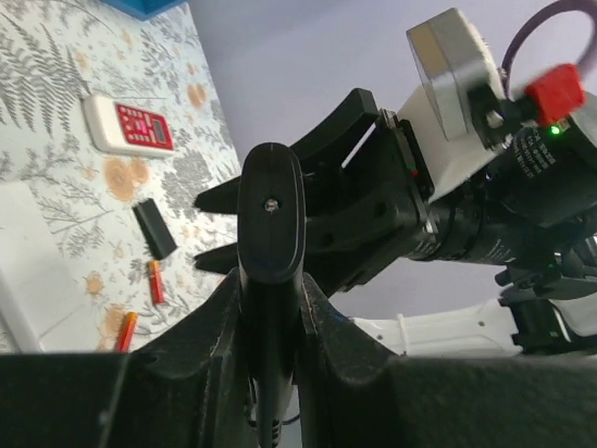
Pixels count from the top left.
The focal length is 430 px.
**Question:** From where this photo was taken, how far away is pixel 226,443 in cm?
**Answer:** about 6.5 cm

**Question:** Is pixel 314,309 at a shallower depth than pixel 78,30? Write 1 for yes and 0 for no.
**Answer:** 1

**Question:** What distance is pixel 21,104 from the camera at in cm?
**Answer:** about 31.6 cm

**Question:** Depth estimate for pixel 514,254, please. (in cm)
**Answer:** about 27.8 cm

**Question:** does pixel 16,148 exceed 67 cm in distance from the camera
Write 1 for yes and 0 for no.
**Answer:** 0

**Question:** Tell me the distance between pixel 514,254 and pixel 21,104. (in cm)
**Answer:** about 37.1 cm

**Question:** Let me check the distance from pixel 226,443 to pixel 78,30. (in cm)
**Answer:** about 46.2 cm

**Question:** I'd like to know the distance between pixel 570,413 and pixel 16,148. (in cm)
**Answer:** about 35.9 cm

